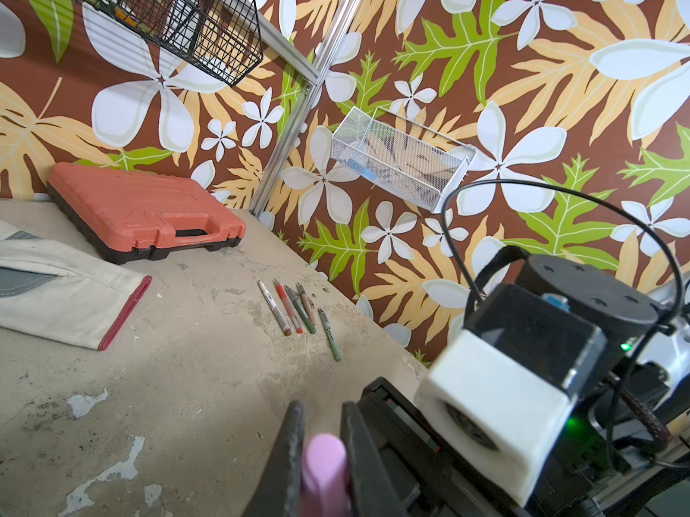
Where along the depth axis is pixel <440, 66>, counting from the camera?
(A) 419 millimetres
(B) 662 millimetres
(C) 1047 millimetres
(B)

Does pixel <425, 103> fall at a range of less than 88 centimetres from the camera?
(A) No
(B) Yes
(B)

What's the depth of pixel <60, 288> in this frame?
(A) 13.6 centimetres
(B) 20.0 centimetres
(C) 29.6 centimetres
(C)

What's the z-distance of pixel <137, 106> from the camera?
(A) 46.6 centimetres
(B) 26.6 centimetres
(A)

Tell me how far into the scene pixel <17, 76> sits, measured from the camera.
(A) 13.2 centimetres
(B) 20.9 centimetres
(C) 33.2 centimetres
(C)

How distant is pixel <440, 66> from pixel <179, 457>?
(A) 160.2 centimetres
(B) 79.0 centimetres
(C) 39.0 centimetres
(B)

